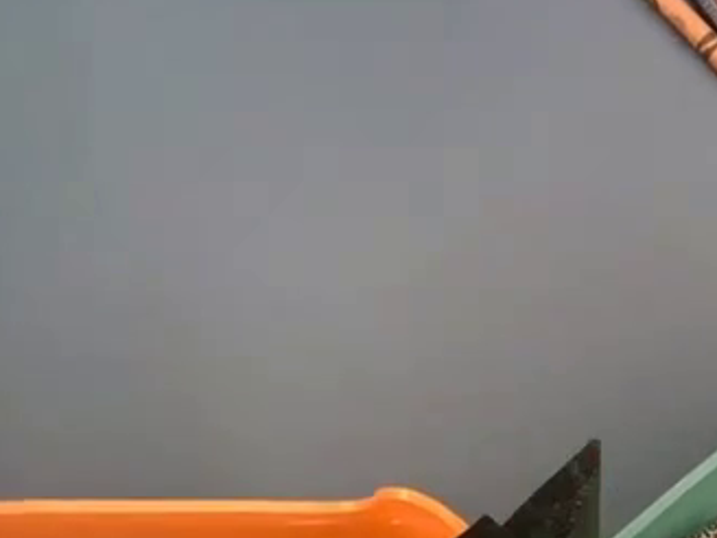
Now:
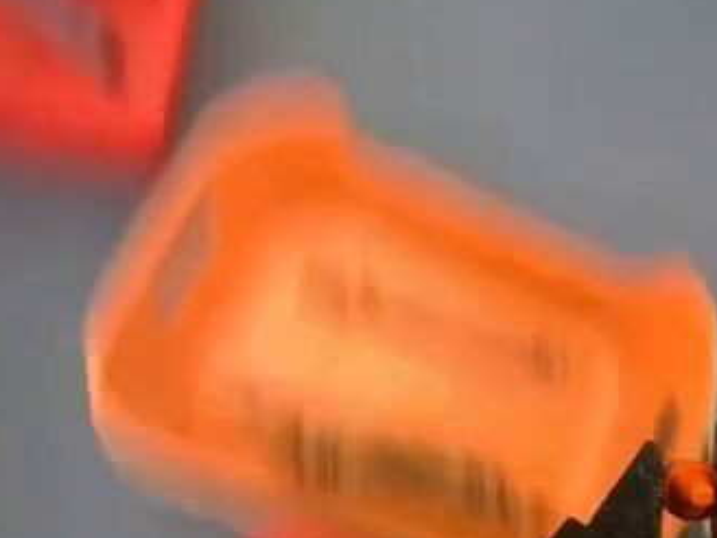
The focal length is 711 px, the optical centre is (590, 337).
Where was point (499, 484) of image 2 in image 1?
out of view
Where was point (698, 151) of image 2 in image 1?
[469, 231]
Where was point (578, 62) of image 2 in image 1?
[260, 185]
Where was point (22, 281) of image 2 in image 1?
out of view
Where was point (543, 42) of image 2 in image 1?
[202, 180]
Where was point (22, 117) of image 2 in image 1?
out of view
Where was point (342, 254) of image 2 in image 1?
out of view
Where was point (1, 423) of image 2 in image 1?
out of view
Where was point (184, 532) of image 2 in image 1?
out of view
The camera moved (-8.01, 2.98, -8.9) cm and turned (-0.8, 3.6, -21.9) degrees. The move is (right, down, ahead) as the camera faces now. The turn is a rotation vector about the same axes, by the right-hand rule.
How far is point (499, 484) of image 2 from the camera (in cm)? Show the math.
In image 1: out of view, so can't triangulate
Depth by eye ≈ 24.2 cm
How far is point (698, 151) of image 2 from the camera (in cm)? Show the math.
In image 1: (469, 231)
Lens distortion: small
Without the rotation = (469, 231) rotated by (0.8, -3.6, 21.9) degrees = (474, 173)
Shift in x = 474 − 698 = -224 px
Pixels from centre = 474 − 590 = -116 px
Depth = (focal length × move right − pixels from centre × move ahead) ÷ shift = (711 × (-8.01) − (-116) × (-8.9)) ÷ (-224) = (-5695.11 − 1032.4) ÷ (-224) = -6727.51 ÷ (-224) = 30.0 cm
